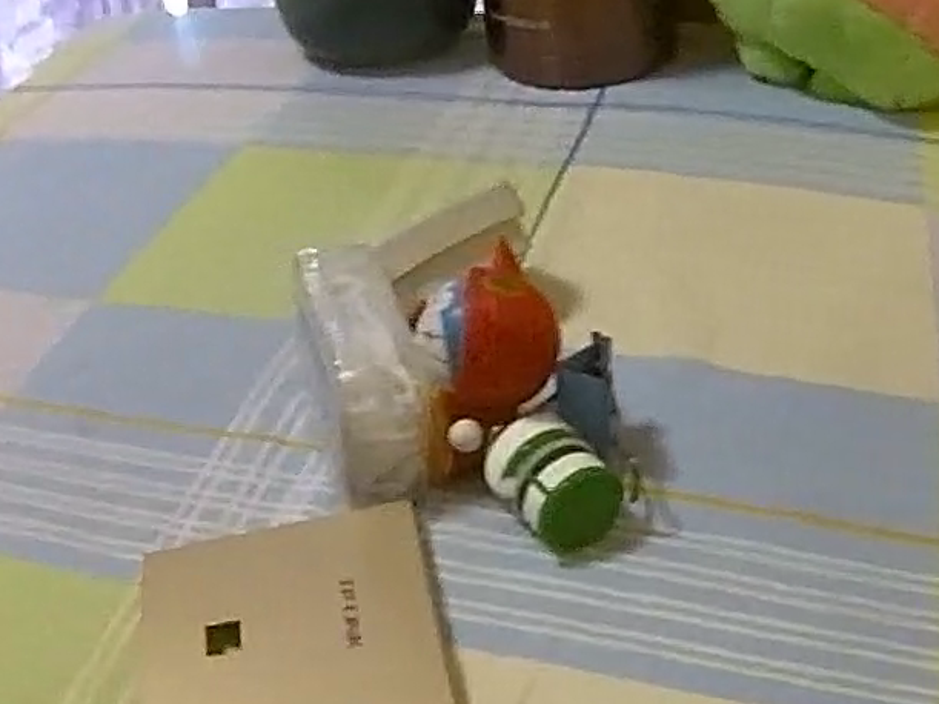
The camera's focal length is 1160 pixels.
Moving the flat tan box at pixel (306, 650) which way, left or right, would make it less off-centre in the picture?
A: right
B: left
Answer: A: right
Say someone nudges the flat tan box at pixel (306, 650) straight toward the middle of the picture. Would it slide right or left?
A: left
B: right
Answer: B: right
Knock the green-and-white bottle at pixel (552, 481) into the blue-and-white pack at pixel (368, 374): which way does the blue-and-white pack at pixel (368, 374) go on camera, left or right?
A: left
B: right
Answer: A: left
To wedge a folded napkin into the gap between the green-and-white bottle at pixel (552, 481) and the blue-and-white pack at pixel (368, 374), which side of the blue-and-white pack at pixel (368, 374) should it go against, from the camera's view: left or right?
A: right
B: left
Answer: A: right
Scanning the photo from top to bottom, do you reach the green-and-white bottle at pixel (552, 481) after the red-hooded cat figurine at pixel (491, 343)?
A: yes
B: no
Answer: A: yes
